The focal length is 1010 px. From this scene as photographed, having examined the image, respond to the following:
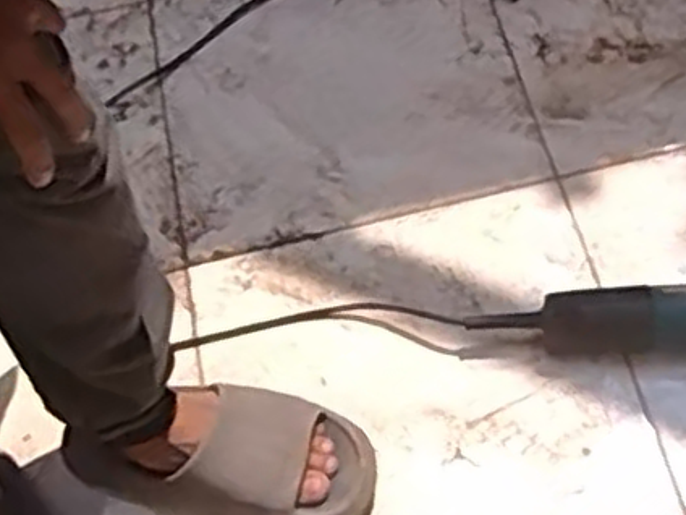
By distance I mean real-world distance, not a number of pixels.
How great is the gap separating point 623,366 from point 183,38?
68.4 cm

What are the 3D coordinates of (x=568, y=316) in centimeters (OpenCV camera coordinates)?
(21.6, 5.6, 95.3)

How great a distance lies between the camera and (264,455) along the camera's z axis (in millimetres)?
895

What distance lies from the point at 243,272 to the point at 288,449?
0.24 metres

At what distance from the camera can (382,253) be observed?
106.7cm

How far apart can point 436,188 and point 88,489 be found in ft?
1.50

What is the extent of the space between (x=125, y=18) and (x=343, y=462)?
26.42 inches

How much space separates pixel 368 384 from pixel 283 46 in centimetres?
47.5

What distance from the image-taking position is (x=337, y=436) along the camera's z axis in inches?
36.14

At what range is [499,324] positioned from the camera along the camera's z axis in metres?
0.98

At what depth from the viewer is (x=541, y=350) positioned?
3.129 feet

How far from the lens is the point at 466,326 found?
38.87 inches

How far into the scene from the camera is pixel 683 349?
2.950 feet

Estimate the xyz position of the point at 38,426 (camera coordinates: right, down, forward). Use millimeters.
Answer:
(-284, 163, 1027)

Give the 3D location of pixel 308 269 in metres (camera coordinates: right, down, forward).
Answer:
(-0.032, 0.014, 1.064)

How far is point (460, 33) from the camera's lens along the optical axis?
1218 mm

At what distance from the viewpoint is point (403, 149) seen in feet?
3.70
